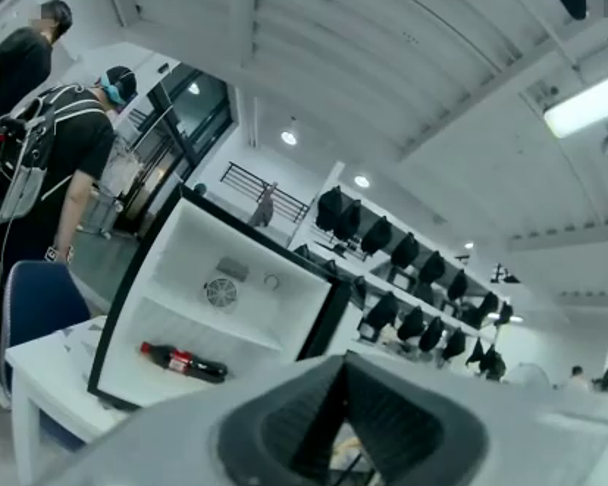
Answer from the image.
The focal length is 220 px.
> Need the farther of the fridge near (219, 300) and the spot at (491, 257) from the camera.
the spot at (491, 257)
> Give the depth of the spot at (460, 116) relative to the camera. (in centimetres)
145.7 centimetres
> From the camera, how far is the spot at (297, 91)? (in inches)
89.9 inches
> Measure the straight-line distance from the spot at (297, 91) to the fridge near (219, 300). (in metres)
2.499 metres
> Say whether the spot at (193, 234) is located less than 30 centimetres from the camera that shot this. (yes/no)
no
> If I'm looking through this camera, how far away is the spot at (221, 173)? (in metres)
6.026 metres
